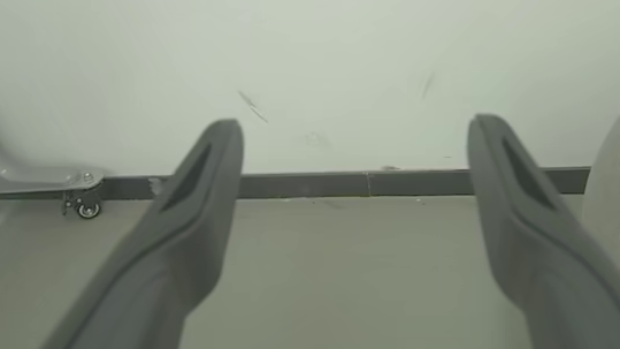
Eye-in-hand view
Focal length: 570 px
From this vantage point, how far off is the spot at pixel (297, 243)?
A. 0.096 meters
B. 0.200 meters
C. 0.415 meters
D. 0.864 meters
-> D
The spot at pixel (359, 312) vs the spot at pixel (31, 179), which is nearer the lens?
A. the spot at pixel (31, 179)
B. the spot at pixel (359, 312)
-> B
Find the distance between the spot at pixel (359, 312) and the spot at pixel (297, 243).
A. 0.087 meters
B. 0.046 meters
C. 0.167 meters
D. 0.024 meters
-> C
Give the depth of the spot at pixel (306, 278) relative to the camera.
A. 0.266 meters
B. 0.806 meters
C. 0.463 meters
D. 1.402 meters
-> B
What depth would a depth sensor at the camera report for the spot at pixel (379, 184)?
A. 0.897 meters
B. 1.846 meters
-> A
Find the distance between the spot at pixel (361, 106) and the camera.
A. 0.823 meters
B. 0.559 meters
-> A
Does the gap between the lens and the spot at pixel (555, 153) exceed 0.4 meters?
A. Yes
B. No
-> A
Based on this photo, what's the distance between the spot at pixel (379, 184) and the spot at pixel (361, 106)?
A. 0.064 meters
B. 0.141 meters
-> B
